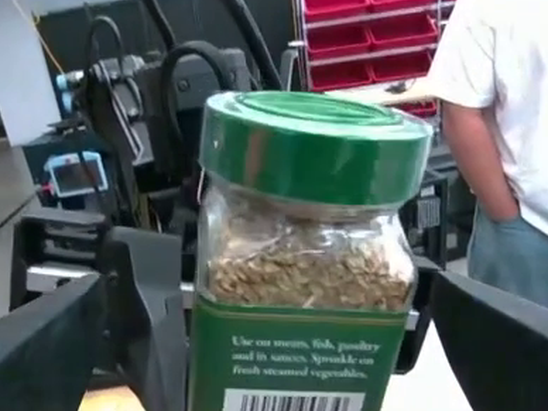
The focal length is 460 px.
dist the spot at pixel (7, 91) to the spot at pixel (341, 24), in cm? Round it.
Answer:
About 345 cm.
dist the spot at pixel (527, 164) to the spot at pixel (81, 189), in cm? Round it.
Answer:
About 230 cm.
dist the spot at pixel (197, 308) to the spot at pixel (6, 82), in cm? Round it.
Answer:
About 543 cm.
